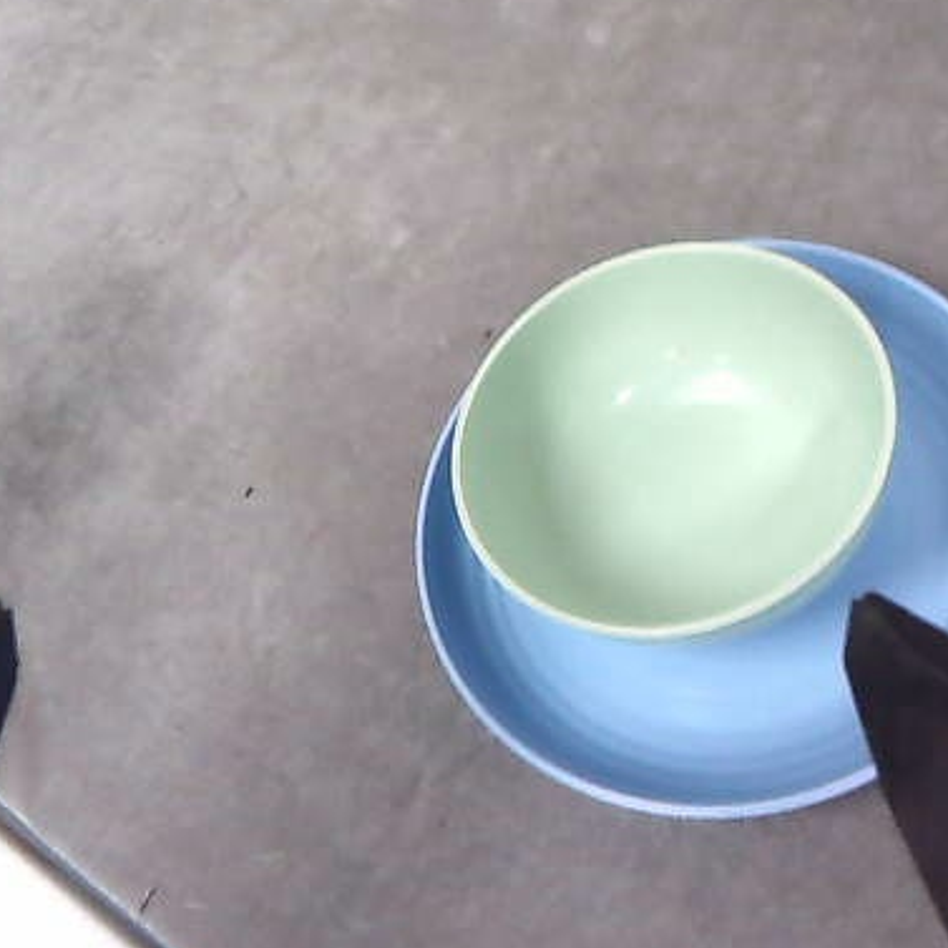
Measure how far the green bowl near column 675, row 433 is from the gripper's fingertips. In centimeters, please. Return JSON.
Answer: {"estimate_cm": 29.0}
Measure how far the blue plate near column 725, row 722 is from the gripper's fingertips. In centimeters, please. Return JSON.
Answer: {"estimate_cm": 25.0}
